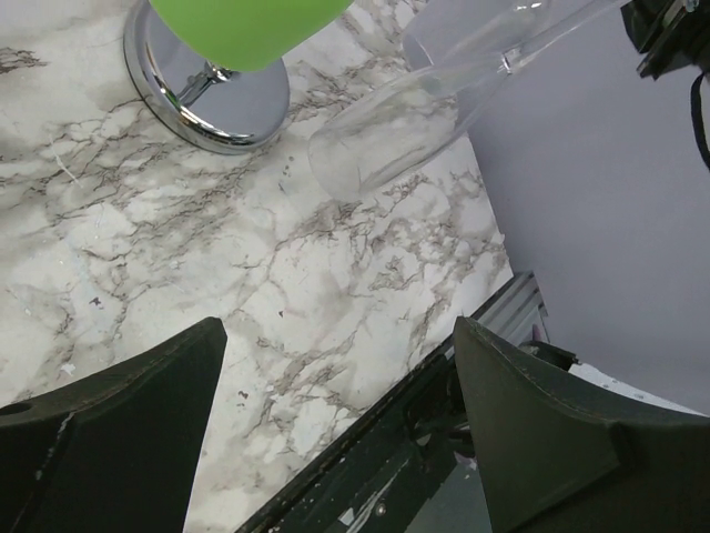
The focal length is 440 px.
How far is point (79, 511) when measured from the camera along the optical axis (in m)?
0.072

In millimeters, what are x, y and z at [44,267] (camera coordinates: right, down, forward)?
(-206, -3, 282)

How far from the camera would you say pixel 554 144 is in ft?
2.171

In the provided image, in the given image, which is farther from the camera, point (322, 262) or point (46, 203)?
point (322, 262)

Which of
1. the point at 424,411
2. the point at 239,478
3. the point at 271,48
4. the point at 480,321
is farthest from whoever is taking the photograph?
the point at 480,321

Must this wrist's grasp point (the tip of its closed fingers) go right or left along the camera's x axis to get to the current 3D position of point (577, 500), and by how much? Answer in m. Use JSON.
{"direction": "right", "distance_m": 0.041}

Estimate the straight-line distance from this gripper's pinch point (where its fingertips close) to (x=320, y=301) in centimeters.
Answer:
29.3

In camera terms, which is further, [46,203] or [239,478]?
[239,478]

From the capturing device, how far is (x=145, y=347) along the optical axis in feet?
1.047

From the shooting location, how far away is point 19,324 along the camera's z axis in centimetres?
26.9

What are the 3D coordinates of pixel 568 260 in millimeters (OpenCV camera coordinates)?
(348, -19, 718)

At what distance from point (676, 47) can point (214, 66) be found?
1.168 feet

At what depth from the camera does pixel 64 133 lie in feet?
0.988

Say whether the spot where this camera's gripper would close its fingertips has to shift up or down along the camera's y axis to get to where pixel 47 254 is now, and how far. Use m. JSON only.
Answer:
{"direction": "up", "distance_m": 0.030}

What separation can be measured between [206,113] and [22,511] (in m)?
0.347

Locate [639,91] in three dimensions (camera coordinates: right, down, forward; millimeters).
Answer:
(372, -239, 570)

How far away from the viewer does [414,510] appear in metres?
0.489

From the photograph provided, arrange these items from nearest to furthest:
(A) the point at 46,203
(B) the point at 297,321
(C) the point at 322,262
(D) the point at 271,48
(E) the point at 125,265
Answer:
(D) the point at 271,48 < (A) the point at 46,203 < (E) the point at 125,265 < (B) the point at 297,321 < (C) the point at 322,262

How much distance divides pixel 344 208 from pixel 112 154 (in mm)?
233

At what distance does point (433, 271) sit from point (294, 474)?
1.007 ft

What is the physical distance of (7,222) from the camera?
0.893 feet

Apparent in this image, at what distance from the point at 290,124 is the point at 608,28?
449 millimetres

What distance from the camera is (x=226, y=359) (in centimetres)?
36.2

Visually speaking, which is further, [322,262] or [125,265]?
[322,262]

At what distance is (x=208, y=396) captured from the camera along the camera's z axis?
13.2 centimetres

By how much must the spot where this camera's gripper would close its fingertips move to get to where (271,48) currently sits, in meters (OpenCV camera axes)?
(-0.033, -0.120, 0.047)

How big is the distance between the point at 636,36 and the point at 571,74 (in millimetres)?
313
